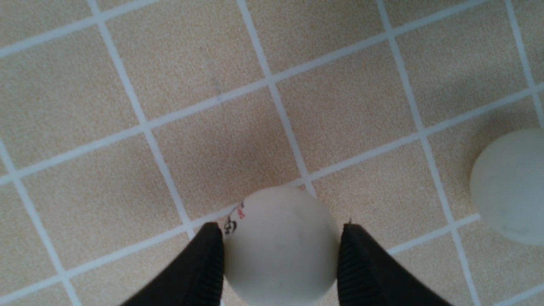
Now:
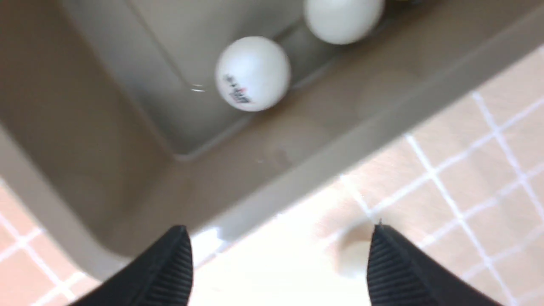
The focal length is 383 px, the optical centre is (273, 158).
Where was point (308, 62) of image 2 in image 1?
out of view
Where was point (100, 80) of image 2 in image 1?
out of view
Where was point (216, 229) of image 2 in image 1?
out of view
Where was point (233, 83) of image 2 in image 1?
moved
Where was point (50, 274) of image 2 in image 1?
out of view
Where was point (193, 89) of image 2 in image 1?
out of view
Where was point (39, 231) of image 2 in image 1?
out of view
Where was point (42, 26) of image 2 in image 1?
out of view
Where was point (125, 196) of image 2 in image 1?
out of view
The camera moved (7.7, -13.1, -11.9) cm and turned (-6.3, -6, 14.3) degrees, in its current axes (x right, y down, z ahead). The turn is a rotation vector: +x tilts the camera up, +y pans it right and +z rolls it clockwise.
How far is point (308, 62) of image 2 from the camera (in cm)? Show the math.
Same point in image 1: out of view, so can't triangulate
Depth ~ 22.7 cm
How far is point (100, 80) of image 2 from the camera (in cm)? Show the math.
Same point in image 1: out of view, so can't triangulate
Depth ~ 20.7 cm
